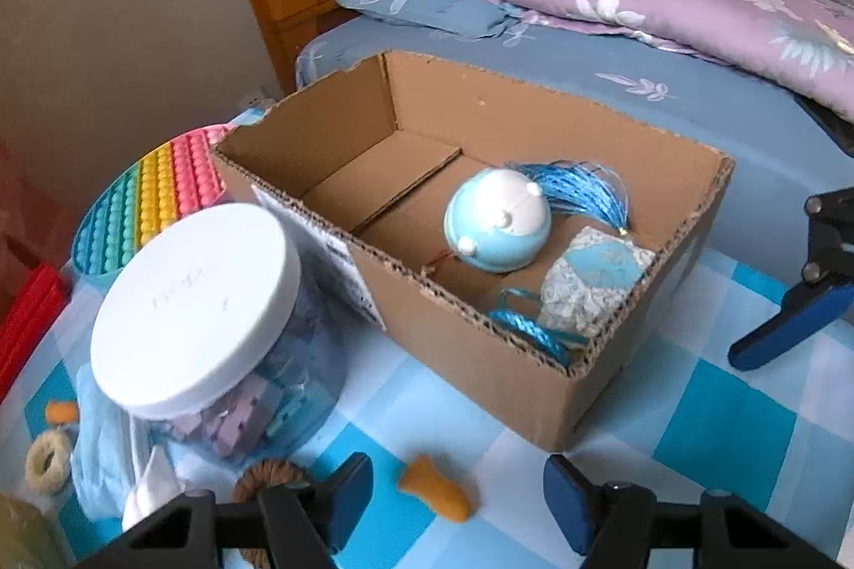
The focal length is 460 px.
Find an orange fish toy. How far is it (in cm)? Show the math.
Position in the image: (435, 489)
Opposite edges: (407, 467), (464, 521)
Size in pixels = √((464 - 407)² + (521 - 467)²) = 79 px
True size ≈ 2.9 cm
Depth = focal length × true size / size in pixels = 460 × 2.9 / 79 = 16.9 cm
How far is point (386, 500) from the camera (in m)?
0.17
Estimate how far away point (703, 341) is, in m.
0.19
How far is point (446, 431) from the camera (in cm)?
18.8
